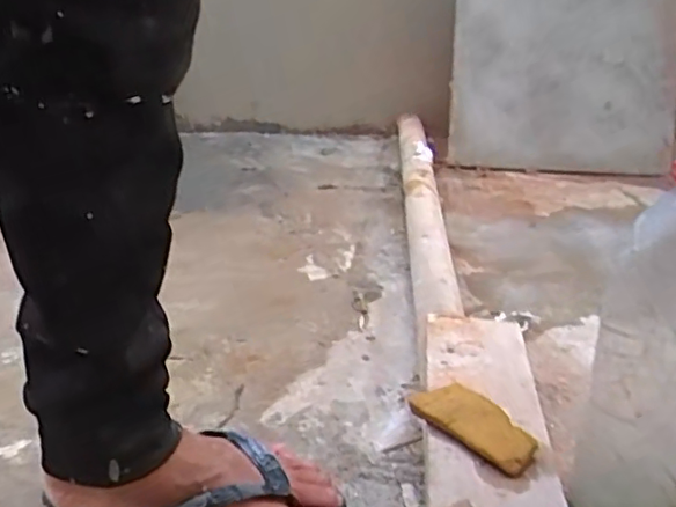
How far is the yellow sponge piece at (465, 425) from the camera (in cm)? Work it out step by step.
Opposite edges: (412, 392), (527, 469)
Real size ≈ 11.1 cm
Apparent size = √((527 - 412)² + (469 - 392)²) = 138 px
Focal length ≈ 680 px
Depth = focal length × real size / apparent size = 680 × 11.1 / 138 = 54.7 cm
